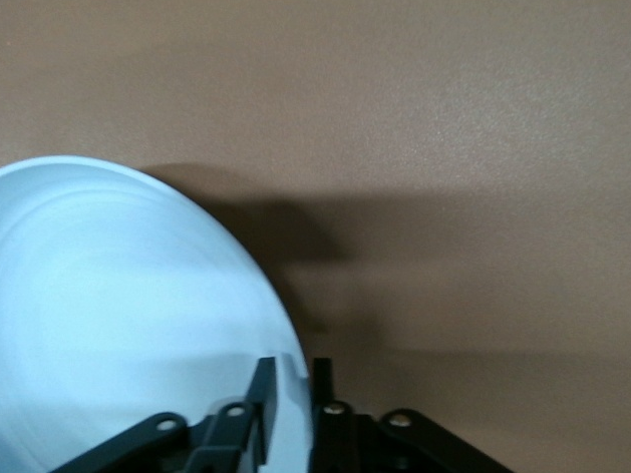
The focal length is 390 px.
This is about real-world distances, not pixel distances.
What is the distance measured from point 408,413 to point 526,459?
0.284 ft

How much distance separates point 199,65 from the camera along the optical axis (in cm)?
16.3

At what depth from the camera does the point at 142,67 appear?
0.17 m

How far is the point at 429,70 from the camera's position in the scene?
14.4 centimetres

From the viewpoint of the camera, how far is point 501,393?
0.16 meters

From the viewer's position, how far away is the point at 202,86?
16.4 centimetres

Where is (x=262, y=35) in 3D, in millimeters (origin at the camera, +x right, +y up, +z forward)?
(-21, 81, 156)

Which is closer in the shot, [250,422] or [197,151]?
[250,422]

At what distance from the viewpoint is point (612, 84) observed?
0.13m

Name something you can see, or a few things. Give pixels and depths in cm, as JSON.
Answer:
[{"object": "blue plate", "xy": [126, 299], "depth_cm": 17.7}]

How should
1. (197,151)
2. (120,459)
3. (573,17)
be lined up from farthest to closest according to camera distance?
(197,151)
(573,17)
(120,459)

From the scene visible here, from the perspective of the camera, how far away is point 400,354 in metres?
0.16

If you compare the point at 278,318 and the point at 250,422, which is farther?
the point at 278,318

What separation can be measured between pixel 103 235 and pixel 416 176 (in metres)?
0.14

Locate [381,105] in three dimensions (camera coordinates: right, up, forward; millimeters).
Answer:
(26, 51, 150)

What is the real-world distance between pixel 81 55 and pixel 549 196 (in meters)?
0.20

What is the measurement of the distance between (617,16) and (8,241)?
0.26 meters

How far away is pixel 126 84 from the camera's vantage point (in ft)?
0.56
